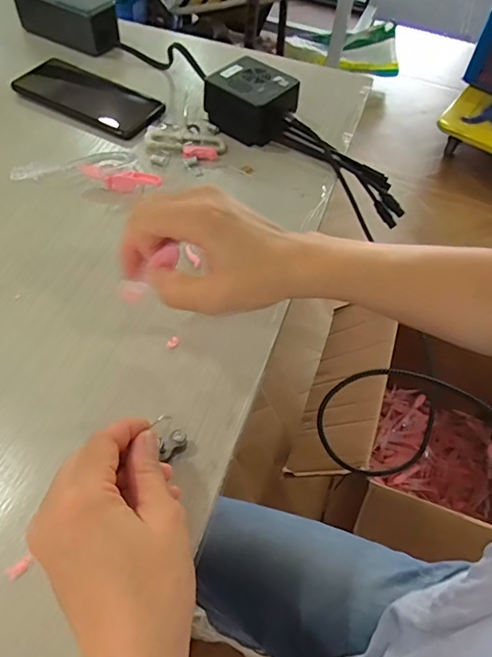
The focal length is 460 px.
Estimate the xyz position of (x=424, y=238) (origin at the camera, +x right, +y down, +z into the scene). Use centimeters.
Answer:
(62.3, -31.3, 162.3)

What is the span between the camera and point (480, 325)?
0.30 meters

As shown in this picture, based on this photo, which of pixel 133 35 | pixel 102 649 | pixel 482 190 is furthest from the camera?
pixel 482 190

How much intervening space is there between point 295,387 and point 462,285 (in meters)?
0.89

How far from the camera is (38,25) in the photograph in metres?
0.58

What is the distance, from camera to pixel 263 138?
0.48m

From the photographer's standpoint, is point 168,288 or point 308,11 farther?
point 308,11

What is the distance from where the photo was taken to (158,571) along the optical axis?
0.630 ft

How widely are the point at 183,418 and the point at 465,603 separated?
0.697ft

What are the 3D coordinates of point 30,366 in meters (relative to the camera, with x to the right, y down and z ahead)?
(-0.153, 0.027, 0.330)

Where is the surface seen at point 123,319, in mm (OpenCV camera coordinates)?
(-94, -7, 355)

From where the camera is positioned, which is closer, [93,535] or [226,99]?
[93,535]

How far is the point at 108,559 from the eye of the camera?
0.613 feet

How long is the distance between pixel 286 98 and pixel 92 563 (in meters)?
0.47

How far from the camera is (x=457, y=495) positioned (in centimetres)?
98.9

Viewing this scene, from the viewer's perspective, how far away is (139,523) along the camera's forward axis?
20.1cm

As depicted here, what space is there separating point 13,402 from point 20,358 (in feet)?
0.11

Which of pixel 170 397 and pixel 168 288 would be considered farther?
pixel 170 397

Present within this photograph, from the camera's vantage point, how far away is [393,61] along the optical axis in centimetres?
199.0

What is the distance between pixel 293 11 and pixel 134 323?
2283 millimetres

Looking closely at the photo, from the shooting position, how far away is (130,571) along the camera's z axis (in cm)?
18.7

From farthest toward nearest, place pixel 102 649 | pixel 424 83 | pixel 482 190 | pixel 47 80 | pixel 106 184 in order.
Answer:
pixel 424 83 > pixel 482 190 > pixel 47 80 > pixel 106 184 > pixel 102 649

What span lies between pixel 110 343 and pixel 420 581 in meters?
0.36
